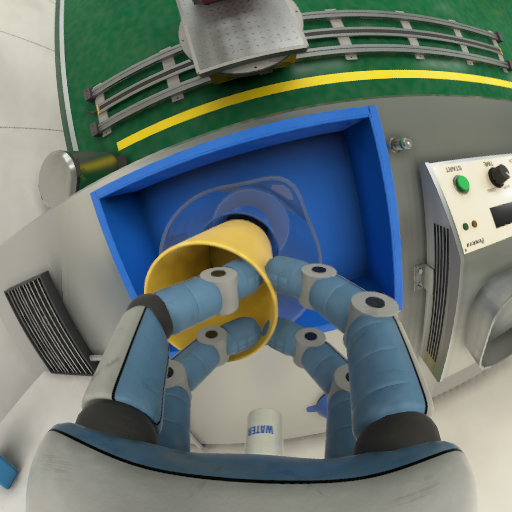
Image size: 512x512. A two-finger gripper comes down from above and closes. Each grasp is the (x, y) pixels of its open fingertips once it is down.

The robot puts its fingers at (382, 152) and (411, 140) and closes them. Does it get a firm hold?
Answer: Yes

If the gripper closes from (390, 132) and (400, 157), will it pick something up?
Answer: Yes

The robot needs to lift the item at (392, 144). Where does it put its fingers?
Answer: [[379, 136], [414, 152]]

